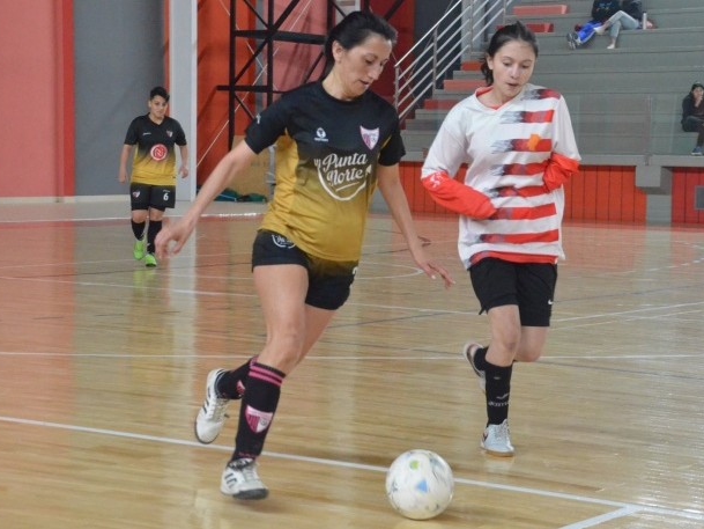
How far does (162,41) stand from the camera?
28352 mm

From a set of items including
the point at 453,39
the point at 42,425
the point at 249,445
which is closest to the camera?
the point at 249,445

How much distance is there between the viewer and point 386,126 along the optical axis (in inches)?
191

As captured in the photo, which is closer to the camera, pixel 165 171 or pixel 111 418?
pixel 111 418

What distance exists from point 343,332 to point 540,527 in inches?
189

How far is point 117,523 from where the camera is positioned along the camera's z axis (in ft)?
13.2

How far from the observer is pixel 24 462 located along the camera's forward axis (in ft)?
15.8

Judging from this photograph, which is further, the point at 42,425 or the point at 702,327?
the point at 702,327

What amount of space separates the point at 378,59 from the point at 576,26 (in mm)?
22697

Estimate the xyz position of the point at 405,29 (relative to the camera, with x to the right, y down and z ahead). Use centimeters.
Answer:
(126, -554, 3247)

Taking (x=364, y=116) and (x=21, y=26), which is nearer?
(x=364, y=116)

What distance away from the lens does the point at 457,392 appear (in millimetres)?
6620

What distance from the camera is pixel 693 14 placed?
25674mm

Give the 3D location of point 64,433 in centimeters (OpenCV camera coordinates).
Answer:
(-112, 66, 537)

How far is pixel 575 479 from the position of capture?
188 inches

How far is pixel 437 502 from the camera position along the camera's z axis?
13.7 feet

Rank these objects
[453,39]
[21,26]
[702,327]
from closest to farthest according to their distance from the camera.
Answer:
[702,327] → [21,26] → [453,39]

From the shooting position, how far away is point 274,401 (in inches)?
177

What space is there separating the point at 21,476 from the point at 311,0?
89.2 feet

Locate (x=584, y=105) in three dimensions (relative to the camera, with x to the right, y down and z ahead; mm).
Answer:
(3937, -2683, 23273)

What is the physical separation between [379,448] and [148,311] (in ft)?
15.6

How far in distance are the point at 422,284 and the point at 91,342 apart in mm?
4781

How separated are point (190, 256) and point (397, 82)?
13165mm
